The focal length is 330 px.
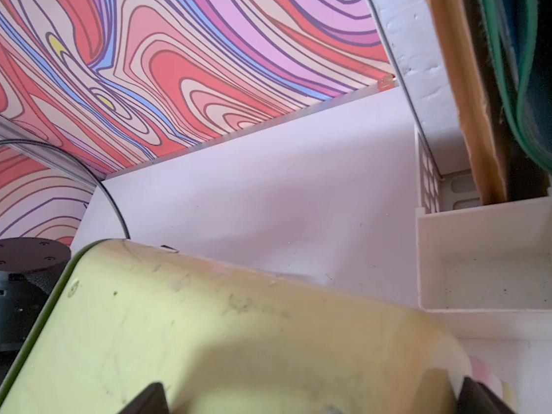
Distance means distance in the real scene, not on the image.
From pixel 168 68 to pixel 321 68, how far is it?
0.239m

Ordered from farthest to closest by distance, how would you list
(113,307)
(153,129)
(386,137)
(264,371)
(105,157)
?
1. (105,157)
2. (153,129)
3. (386,137)
4. (113,307)
5. (264,371)

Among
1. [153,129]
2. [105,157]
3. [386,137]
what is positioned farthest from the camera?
[105,157]

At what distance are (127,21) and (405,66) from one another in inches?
16.68

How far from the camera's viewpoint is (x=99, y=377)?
0.122 m

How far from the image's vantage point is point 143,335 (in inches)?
4.60

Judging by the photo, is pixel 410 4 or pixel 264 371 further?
pixel 410 4

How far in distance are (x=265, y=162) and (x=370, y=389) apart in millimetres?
450

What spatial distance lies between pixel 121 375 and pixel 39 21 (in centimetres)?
58.8

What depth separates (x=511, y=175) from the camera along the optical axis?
0.197 metres

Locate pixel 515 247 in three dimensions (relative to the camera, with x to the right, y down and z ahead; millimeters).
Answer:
(183, 29, 231)

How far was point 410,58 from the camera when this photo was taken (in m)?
0.211

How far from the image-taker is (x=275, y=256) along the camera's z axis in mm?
413

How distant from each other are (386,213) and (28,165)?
2.656 feet

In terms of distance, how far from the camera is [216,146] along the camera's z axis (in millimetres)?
606

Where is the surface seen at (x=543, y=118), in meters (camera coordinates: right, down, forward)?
(0.144, -0.045, 0.161)

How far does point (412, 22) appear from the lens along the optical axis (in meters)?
0.191

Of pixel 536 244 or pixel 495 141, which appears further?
pixel 536 244

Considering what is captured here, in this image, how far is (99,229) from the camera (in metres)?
0.731

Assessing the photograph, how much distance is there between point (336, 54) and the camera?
1.436 ft

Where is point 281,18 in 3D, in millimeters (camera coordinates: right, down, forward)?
(11, -219, 420)

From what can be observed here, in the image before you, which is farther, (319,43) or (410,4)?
(319,43)

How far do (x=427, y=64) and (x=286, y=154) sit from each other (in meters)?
0.287
